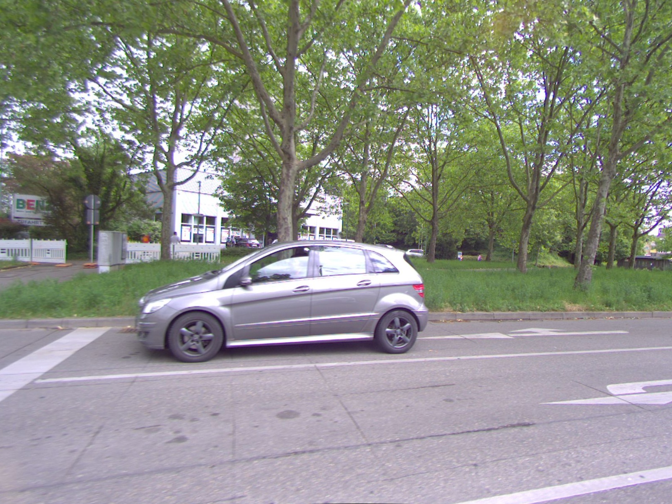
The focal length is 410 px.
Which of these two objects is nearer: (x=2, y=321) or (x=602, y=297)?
(x=2, y=321)

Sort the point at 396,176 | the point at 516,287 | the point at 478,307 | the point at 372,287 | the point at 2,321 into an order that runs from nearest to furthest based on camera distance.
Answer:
the point at 372,287
the point at 2,321
the point at 478,307
the point at 516,287
the point at 396,176

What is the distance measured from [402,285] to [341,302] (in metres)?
0.97

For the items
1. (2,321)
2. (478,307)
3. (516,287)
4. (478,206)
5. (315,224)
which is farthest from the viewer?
(315,224)

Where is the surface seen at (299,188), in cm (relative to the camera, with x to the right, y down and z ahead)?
(-233, -398, 2731)

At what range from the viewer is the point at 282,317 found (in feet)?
18.3

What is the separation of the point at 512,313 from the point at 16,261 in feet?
59.9

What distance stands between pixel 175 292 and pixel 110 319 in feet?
9.16

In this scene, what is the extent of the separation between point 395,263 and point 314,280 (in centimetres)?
133

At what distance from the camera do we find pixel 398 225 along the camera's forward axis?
2858 inches

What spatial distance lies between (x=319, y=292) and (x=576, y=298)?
825 centimetres

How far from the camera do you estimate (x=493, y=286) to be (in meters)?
9.90

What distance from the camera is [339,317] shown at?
18.9 ft

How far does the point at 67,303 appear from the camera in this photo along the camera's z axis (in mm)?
7825

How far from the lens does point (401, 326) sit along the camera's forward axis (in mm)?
6048

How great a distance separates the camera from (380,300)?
19.4ft

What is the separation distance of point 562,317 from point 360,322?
621 centimetres

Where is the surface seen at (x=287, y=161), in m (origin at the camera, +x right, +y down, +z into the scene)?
(-1.13, -2.06, 9.85)

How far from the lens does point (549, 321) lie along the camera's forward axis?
893 cm

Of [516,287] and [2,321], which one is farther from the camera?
[516,287]

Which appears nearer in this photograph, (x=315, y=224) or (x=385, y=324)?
(x=385, y=324)

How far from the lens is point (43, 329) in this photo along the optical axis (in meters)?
6.90

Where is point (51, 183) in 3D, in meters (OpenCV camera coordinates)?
(-15.43, -3.57, 23.54)
